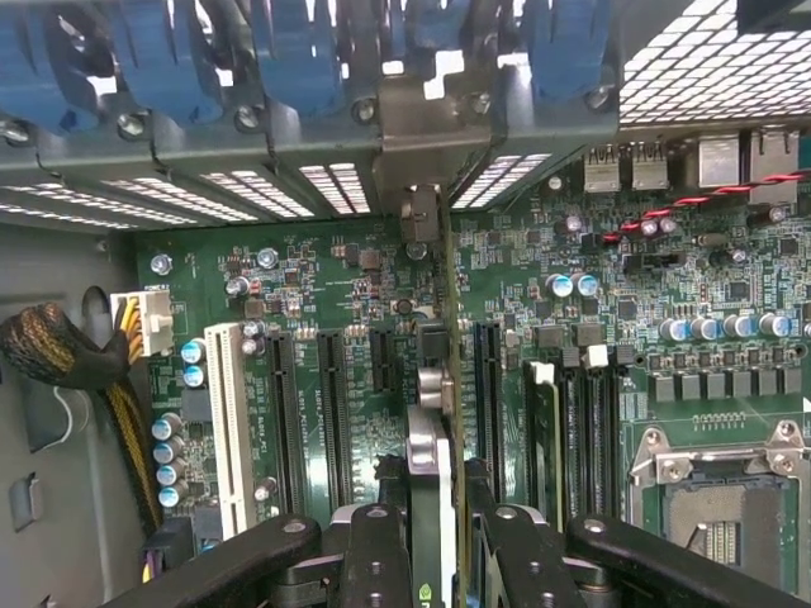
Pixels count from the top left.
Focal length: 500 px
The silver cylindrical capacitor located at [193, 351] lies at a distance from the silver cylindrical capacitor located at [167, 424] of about 3 cm.
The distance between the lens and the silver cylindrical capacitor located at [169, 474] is 20 cm.
